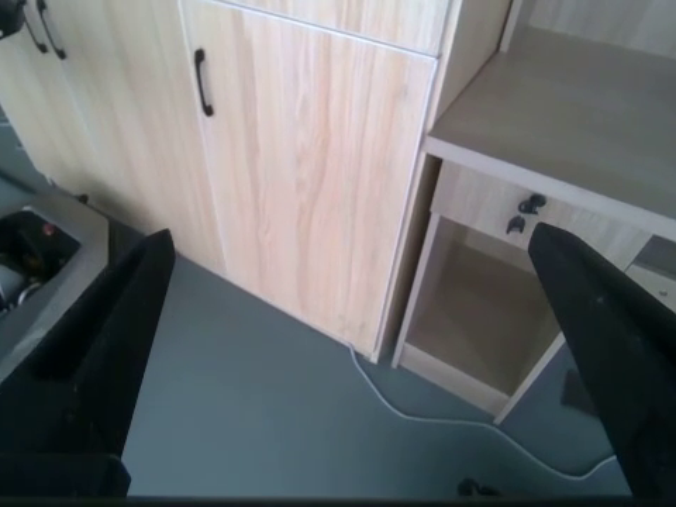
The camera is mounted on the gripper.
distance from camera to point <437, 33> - 52.9 centimeters
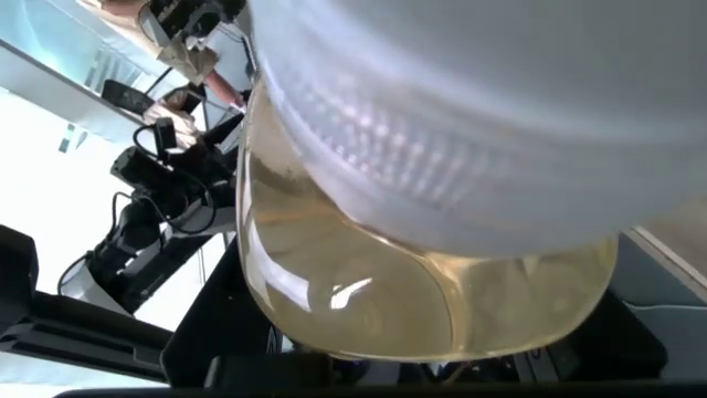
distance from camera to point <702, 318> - 79.4 centimeters
